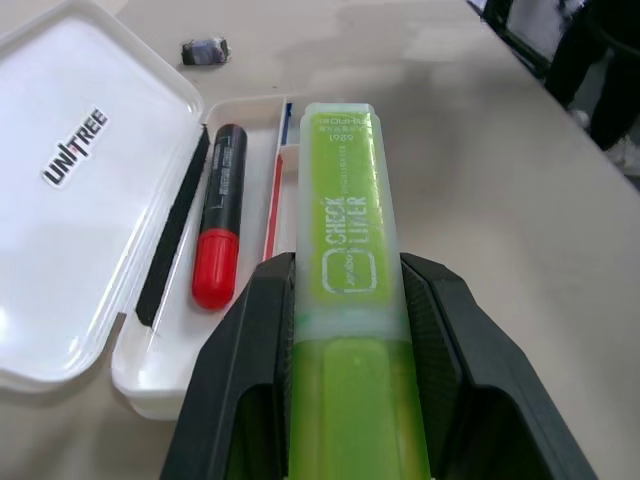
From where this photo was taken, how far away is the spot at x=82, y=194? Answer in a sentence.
As far as I can tell, the spot at x=82, y=194 is 0.160 m from the camera.
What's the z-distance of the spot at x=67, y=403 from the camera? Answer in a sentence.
The camera is separated from the spot at x=67, y=403 by 0.139 m.
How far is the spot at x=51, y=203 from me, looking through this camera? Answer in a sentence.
The distance between the lens and the spot at x=51, y=203 is 0.148 m.
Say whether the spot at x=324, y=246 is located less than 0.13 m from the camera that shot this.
Yes
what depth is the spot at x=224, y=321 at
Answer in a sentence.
From the lens, the spot at x=224, y=321 is about 0.072 m away.
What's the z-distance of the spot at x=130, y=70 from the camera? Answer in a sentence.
The distance from the camera to the spot at x=130, y=70 is 0.221 m.
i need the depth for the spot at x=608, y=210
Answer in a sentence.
The picture puts the spot at x=608, y=210 at a depth of 0.186 m.
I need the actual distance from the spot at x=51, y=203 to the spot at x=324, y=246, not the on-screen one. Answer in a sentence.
The spot at x=51, y=203 and the spot at x=324, y=246 are 0.118 m apart.
